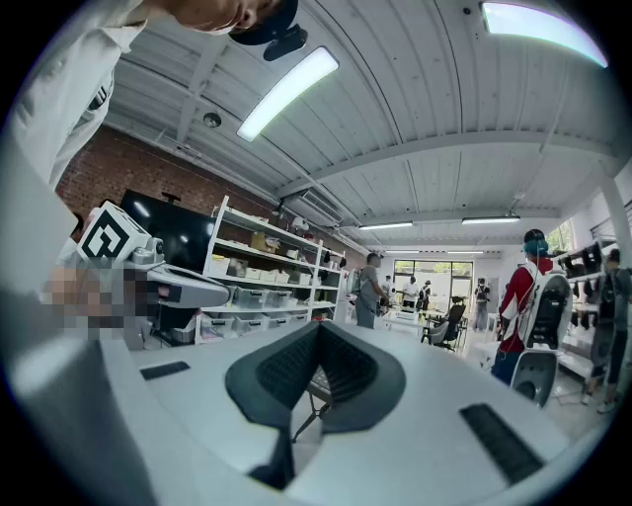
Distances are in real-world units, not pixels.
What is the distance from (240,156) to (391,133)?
2249 mm

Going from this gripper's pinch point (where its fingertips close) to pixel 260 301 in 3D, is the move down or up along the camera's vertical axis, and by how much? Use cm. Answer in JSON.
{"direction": "down", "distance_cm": 72.4}

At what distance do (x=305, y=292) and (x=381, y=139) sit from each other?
325.1 cm

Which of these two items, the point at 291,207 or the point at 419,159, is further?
the point at 291,207

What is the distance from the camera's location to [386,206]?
2.934 meters

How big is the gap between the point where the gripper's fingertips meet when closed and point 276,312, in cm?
254.8

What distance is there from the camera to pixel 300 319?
8.285 ft

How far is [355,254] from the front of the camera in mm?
5560

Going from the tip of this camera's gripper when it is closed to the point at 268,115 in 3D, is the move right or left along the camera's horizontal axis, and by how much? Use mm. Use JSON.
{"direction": "left", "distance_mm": 465}

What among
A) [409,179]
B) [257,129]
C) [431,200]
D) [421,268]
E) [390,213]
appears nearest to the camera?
[257,129]

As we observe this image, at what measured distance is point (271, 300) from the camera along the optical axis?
6.964 ft

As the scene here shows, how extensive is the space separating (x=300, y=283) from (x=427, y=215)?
2927 millimetres

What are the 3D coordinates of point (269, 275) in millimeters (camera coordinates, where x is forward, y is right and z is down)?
(2117, -784, 419)

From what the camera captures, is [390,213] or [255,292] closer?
[255,292]

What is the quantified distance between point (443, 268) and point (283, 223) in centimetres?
531.3

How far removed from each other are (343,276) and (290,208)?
83.26 inches

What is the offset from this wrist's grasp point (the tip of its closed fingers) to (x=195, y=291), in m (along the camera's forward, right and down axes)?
(0.022, -0.132, -0.005)

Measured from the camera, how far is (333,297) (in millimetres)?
3595

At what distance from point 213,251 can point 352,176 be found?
2.480 metres

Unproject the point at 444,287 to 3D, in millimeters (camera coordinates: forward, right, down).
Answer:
(4086, 4219, 1364)

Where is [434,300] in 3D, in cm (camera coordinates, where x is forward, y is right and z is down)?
(422.9, 395.8, 187.4)

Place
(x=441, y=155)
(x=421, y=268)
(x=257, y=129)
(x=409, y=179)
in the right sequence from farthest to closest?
(x=421, y=268) > (x=409, y=179) > (x=441, y=155) > (x=257, y=129)

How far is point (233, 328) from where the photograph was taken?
65.54 inches

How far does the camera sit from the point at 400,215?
310.2 centimetres

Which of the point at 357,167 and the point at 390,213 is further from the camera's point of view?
the point at 390,213

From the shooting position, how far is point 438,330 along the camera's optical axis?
155.2 centimetres

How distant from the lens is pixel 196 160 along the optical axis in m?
1.626
